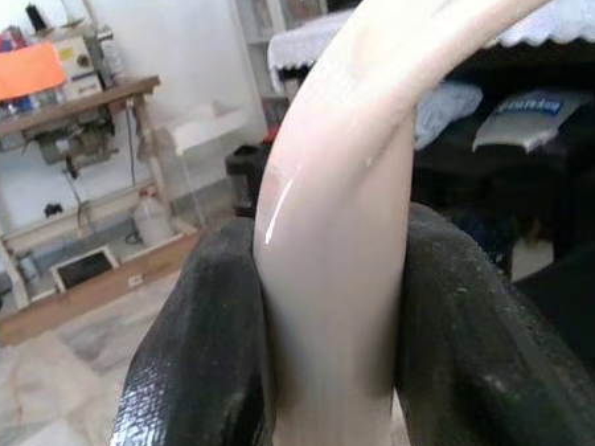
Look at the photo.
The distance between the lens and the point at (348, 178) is 63mm.
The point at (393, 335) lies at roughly 75mm from the camera.
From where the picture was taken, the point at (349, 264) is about 67mm away.
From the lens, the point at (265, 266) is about 73mm away.
